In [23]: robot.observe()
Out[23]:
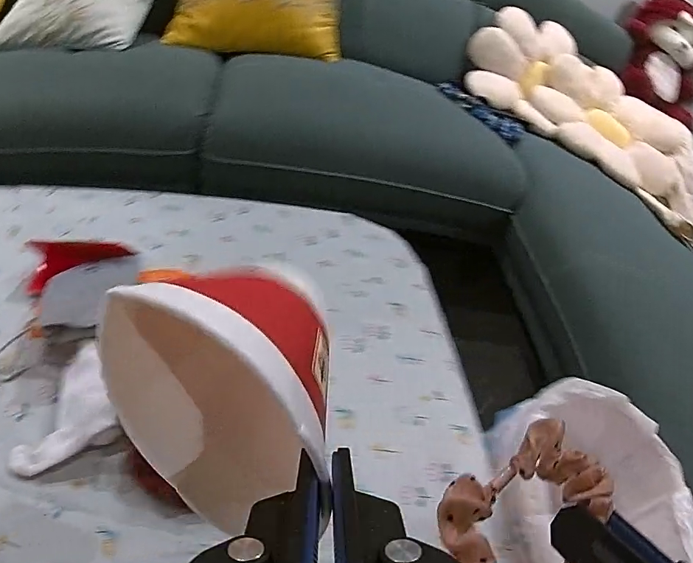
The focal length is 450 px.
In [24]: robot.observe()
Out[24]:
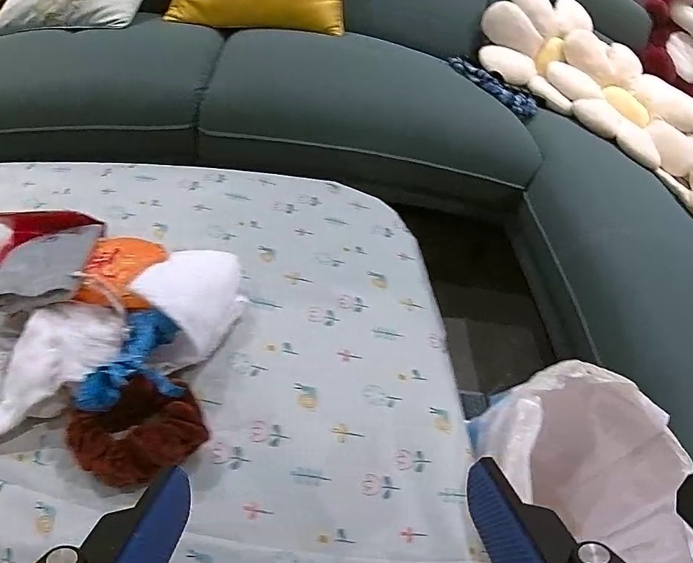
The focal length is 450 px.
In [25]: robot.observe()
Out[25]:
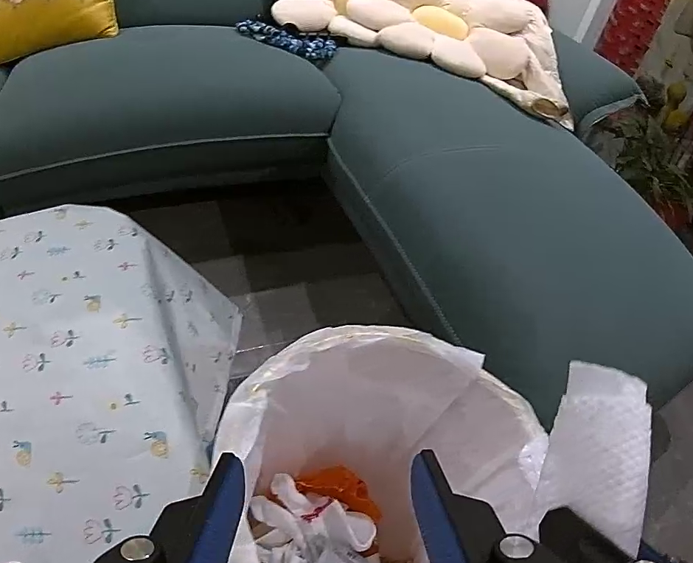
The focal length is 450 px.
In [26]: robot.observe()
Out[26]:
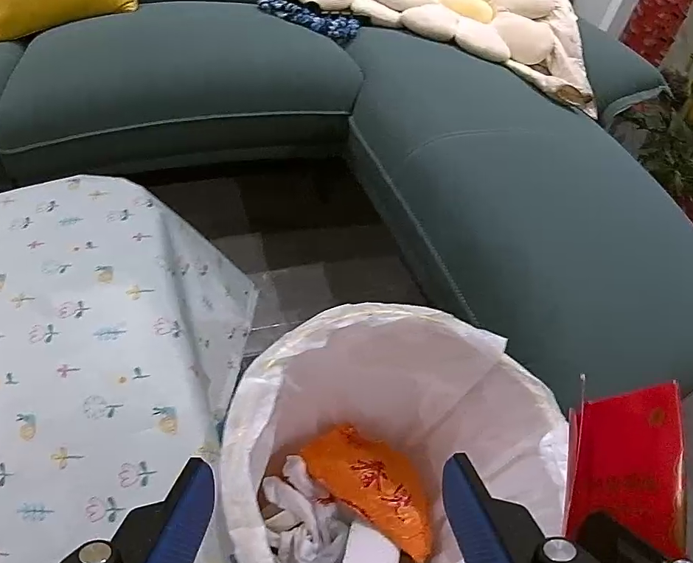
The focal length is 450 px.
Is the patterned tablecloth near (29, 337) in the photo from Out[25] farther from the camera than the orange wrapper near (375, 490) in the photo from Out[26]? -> no
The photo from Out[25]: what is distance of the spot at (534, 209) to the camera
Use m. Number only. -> 0.70
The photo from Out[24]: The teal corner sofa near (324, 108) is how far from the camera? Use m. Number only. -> 0.80
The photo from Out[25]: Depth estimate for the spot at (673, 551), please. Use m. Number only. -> 0.76
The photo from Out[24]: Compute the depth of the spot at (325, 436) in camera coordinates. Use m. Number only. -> 0.28
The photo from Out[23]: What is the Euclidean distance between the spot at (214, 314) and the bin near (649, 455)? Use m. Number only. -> 0.49
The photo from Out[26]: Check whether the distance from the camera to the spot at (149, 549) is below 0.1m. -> yes
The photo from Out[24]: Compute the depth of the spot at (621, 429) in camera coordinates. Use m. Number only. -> 0.37
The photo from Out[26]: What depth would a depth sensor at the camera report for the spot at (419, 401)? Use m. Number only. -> 0.39
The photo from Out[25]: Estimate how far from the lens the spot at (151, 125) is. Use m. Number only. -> 0.72
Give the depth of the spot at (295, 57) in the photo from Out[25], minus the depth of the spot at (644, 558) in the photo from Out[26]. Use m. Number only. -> 0.82
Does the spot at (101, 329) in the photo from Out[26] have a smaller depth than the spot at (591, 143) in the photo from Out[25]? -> yes
